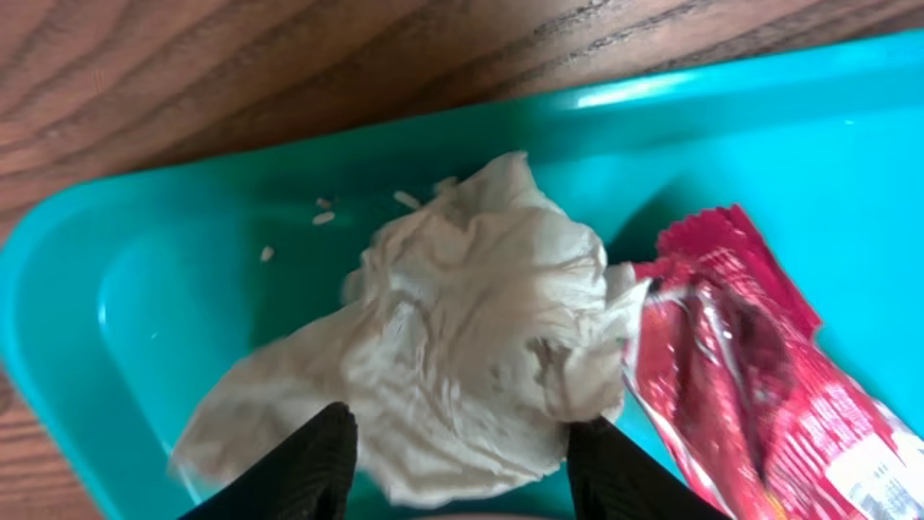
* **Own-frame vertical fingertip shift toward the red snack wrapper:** up
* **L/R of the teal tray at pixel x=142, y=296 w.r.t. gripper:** left
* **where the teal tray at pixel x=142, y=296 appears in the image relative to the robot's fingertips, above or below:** above
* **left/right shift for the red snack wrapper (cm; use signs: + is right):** 6.0
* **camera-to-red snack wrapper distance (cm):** 9.9
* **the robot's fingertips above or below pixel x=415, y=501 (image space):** above
